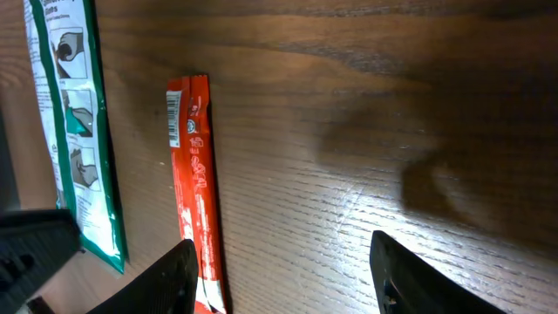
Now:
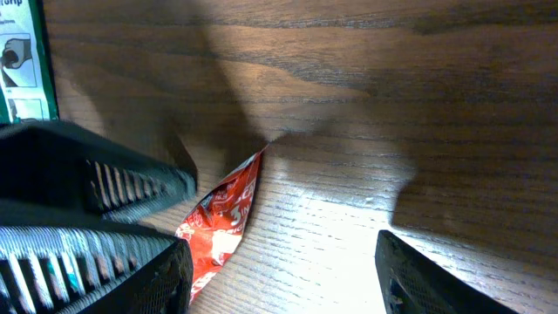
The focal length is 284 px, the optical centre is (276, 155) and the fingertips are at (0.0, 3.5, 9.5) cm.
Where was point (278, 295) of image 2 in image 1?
[319, 290]
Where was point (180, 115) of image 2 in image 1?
[224, 107]
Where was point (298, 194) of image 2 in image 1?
[347, 189]
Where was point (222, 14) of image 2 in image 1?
[273, 3]
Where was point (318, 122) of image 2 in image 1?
[373, 115]
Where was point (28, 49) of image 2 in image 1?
[80, 42]
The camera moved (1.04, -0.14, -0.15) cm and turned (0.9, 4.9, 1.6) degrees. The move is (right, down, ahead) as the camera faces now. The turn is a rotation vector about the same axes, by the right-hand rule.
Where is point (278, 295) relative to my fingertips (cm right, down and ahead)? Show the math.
In image 1: (319, 290)
Lens distortion: small
Corrected for the turn = (319, 290) rotated by (-0.9, -4.9, -1.6) degrees = (298, 293)
Disparity in x = 298 - 278 = 20 px
Pixels from centre = 298 - 276 = 22 px
Depth = (focal length * move right - pixels from centre * move ahead) / disparity = (284 * 1.04 - 22 * (-0.15)) / 20 = (295.36 - (-3.3)) / 20 = 298.66 / 20 = 14.9 cm
Right of the camera = (x - centre x) * depth / focal length = (278 - 276) * 14.9 / 284 = 0.1 cm
Down from the camera = (y - centre y) * depth / focal length = (295 - 155) * 14.9 / 284 = 7.3 cm
From the fingertips = (right, down, depth) - fingertips = (0.1, 7.3, 14.9) - (0.0, 3.5, 9.5) = (0.1, 3.8, 5.4) cm
Between the fingers? no
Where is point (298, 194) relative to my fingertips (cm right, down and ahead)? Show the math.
In image 1: (347, 189)
Lens distortion: small
Corrected for the turn = (347, 189) rotated by (-0.9, -4.9, -1.6) degrees = (323, 191)
Disparity in x = 323 - 298 = 25 px
Pixels from centre = 323 - 276 = 47 px
Depth = (focal length * move right - pixels from centre * move ahead) / disparity = (284 * 1.04 - 47 * (-0.15)) / 25 = (295.36 - (-7.05)) / 25 = 302.41 / 25 = 12.1 cm
Right of the camera = (x - centre x) * depth / focal length = (298 - 276) * 12.1 / 284 = 0.9 cm
Down from the camera = (y - centre y) * depth / focal length = (194 - 155) * 12.1 / 284 = 1.7 cm
From the fingertips = (right, down, depth) - fingertips = (0.9, 1.7, 12.1) - (0.0, 3.5, 9.5) = (0.9, -1.8, 2.6) cm
Between the fingers? no
